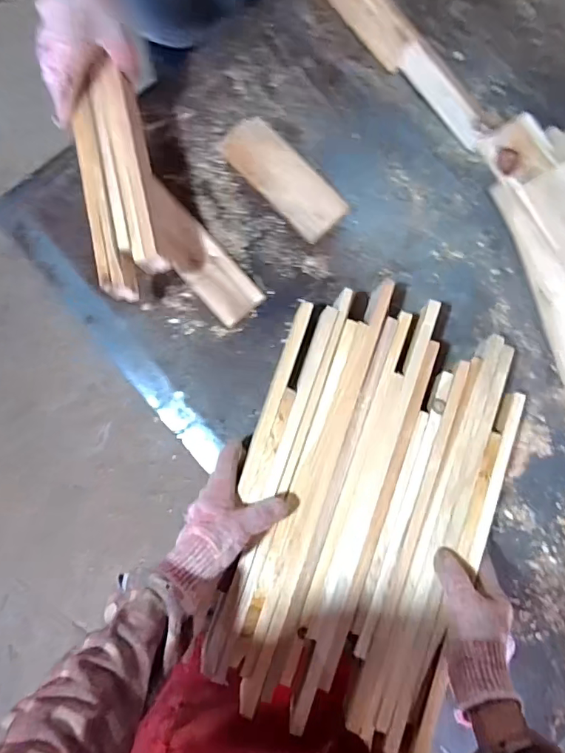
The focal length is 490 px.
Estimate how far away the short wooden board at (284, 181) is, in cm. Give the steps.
Edge pixels: (232, 127), (332, 227)
Real size: about 19.0 cm
Apparent size = sqrt((332 - 232)^2 + (227 - 127)^2) = 141 px
Distance from the camera = focal length * real size / apparent size = 490 * 19.0 / 141 = 66.0 cm
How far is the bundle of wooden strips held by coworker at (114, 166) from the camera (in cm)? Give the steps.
Edge pixels: (95, 73), (140, 300)
Real size: about 26.9 cm
Apparent size = sqrt((140 - 95)^2 + (300 - 73)^2) = 231 px
Distance from the camera = focal length * real size / apparent size = 490 * 26.9 / 231 = 57.1 cm
